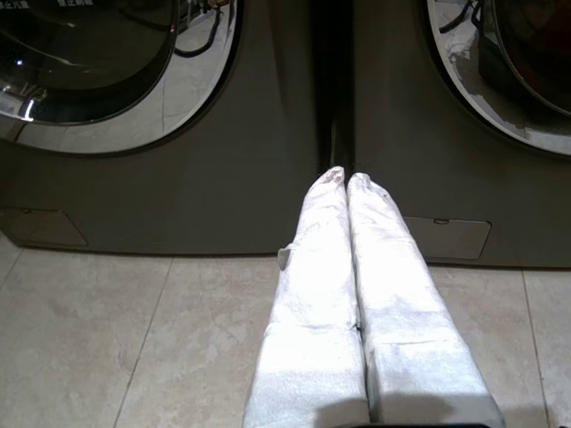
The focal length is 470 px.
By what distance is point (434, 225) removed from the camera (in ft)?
2.60

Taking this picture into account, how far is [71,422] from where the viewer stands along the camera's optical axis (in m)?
0.79

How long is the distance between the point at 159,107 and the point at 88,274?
1.564ft

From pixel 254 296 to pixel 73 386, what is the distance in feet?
1.15

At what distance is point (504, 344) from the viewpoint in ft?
2.57

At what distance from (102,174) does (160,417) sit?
41.0 cm

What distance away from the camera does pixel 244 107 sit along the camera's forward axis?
0.66m

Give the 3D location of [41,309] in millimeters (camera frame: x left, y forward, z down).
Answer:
(478, 936, 189)

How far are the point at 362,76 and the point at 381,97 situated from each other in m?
0.04

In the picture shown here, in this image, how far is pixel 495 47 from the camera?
525 millimetres

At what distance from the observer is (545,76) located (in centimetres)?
55.0

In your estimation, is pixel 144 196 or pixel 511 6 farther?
pixel 144 196

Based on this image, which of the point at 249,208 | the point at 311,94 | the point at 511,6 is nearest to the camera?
the point at 511,6

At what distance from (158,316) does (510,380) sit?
62.8 cm

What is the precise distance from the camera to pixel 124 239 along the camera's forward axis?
3.059 feet

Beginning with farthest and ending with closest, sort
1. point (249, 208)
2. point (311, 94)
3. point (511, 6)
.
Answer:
point (249, 208)
point (311, 94)
point (511, 6)

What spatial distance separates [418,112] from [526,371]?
468 mm

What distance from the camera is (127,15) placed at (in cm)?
57.0

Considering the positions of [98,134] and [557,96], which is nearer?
[557,96]

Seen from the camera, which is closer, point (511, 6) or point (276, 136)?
point (511, 6)

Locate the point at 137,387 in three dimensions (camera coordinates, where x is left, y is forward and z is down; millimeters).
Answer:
(252, 812, 299)

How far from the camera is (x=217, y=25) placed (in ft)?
1.84

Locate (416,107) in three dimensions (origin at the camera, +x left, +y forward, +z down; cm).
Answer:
(-17.2, 61.2, -13.9)
